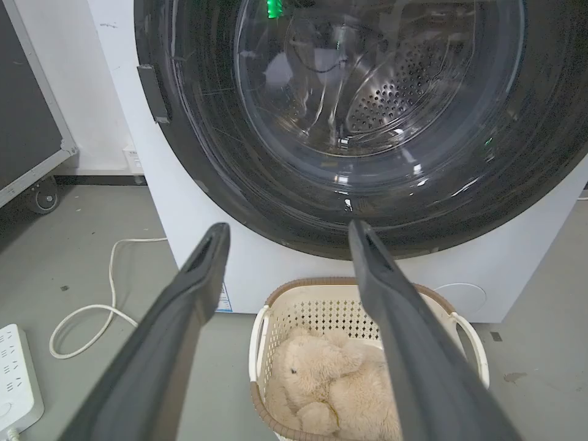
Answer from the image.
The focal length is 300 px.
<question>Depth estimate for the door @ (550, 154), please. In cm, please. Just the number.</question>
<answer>30.8</answer>
